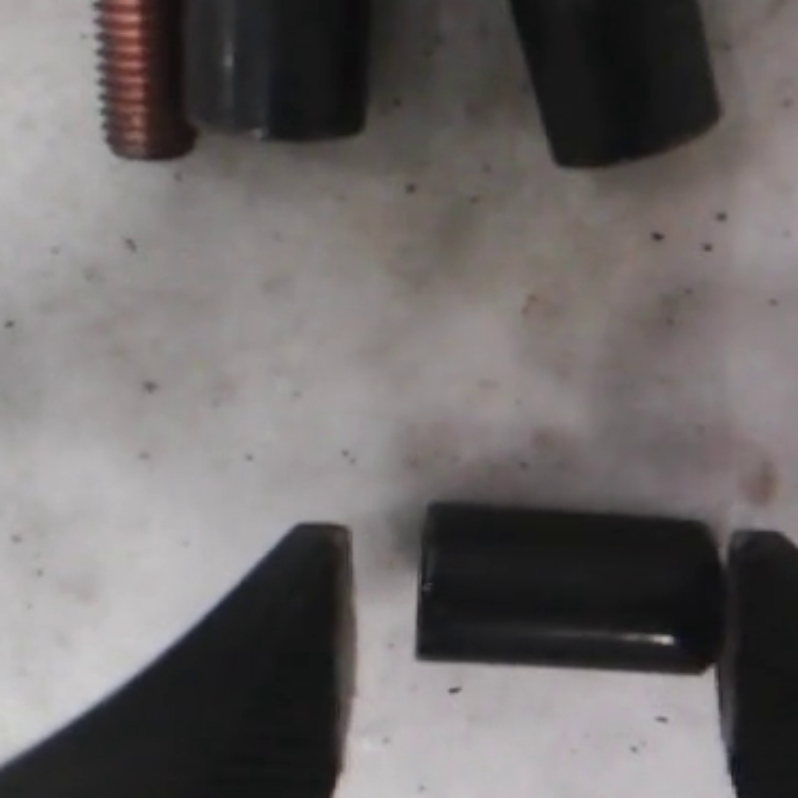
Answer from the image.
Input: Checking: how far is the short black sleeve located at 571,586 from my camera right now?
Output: approx. 11.9 cm
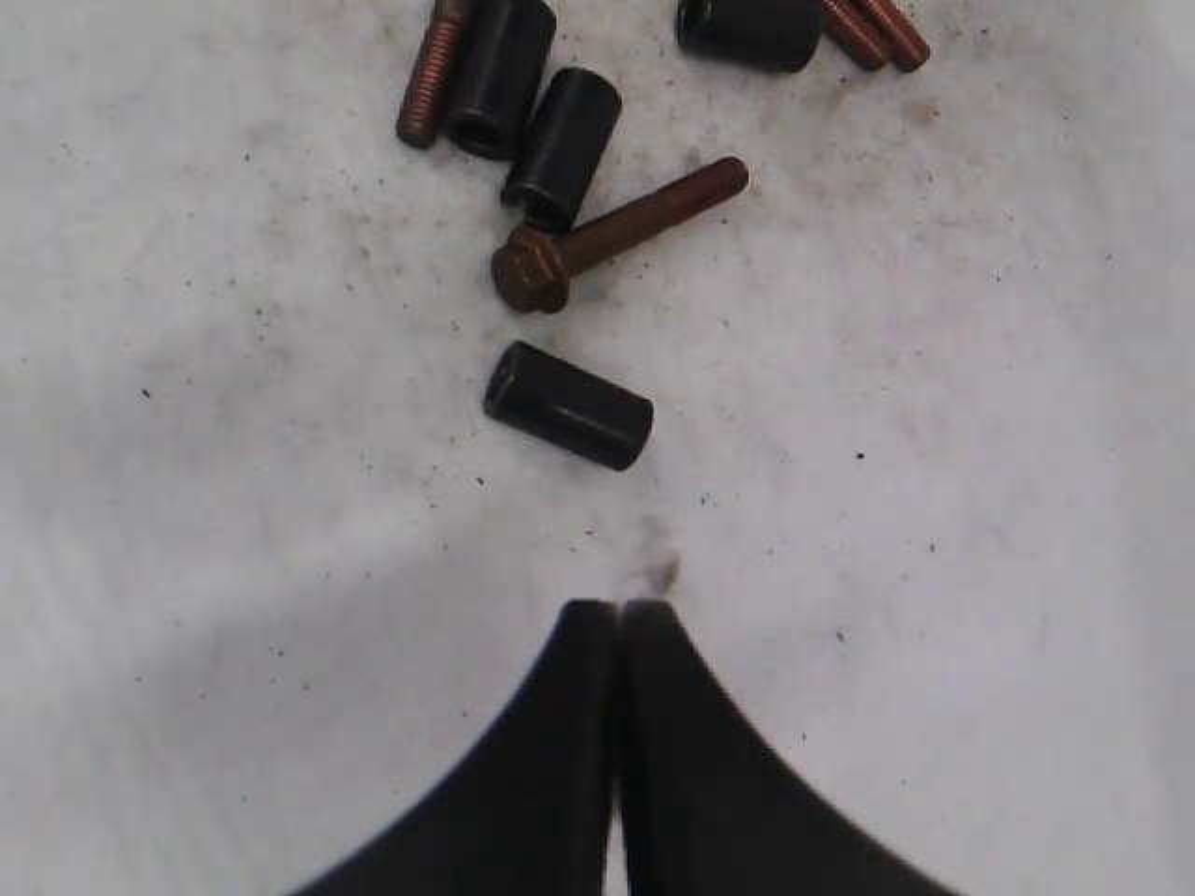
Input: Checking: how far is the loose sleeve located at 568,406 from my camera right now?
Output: approx. 19.4 cm
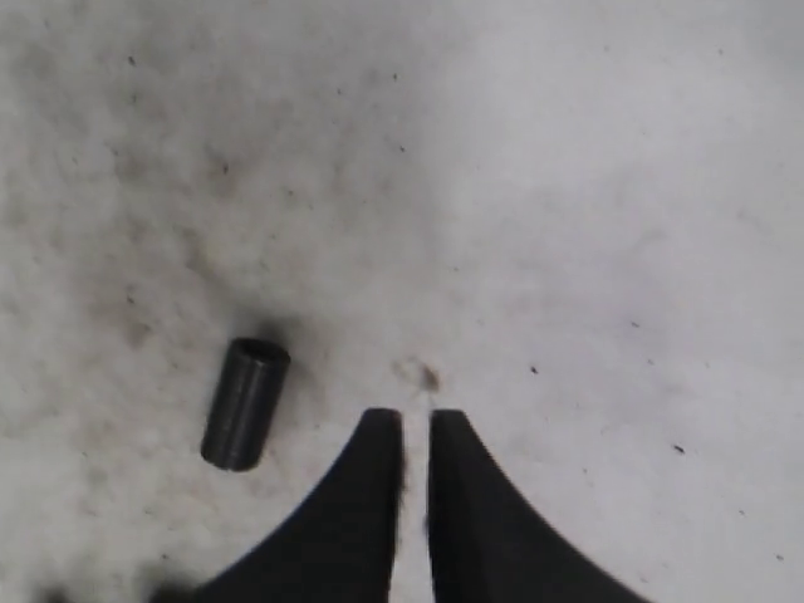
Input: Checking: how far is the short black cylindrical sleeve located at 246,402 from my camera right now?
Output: approx. 17.6 cm
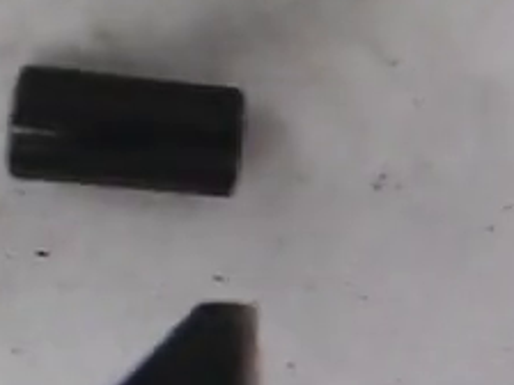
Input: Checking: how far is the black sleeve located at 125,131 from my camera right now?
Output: approx. 17.2 cm
